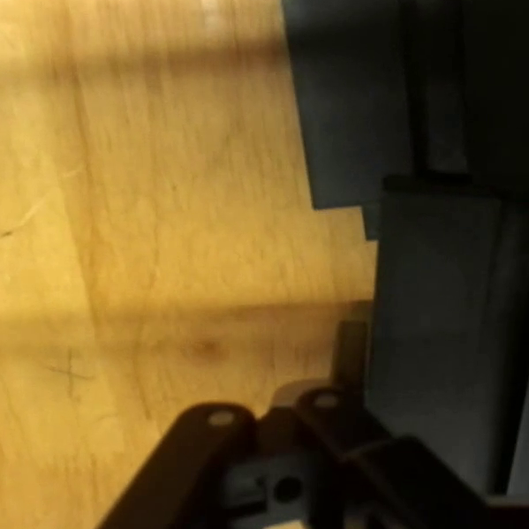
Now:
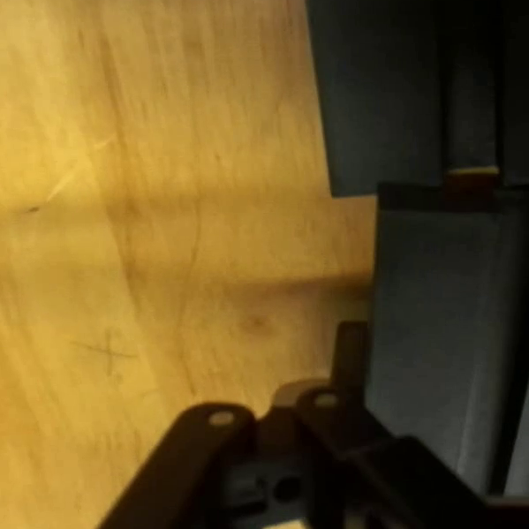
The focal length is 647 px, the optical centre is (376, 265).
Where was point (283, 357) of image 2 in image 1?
[234, 381]
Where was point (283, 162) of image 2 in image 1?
[233, 192]
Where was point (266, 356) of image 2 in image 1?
[218, 380]
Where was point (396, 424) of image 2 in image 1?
moved
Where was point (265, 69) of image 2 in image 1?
[217, 107]
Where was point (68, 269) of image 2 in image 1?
[35, 291]
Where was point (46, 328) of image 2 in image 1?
[12, 348]
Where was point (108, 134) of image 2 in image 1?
[76, 164]
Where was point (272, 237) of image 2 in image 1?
[223, 263]
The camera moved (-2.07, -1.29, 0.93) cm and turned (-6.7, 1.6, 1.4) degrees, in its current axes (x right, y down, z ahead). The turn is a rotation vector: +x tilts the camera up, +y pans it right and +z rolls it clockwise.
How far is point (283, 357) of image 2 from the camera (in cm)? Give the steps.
Match in image 1: (234, 381)
Lens distortion: small
With the camera's turn undone = (234, 381) rotated by (6.7, -1.6, -1.4) degrees = (219, 308)
Disparity in x = 219 − 283 = -64 px
Pixels from centre = 219 − 376 = -157 px
Depth = (focal length × move right − pixels from centre × move ahead) ÷ disparity = (647 × (-2.07) − (-157) × 0.93) ÷ (-64) = (-1339.29 − (-146.01)) ÷ (-64) = -1193.28 ÷ (-64) = 18.6 cm
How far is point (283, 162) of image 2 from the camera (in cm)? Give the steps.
Match in image 1: (233, 192)
Lens distortion: small
With the camera's turn undone = (233, 192) rotated by (6.7, -1.6, -1.4) degrees = (208, 117)
Disparity in x = 208 − 283 = -75 px
Pixels from centre = 208 − 376 = -168 px
Depth = (focal length × move right − pixels from centre × move ahead) ÷ disparity = (647 × (-2.07) − (-168) × 0.93) ÷ (-75) = (-1339.29 − (-156.24)) ÷ (-75) = -1183.05 ÷ (-75) = 15.8 cm
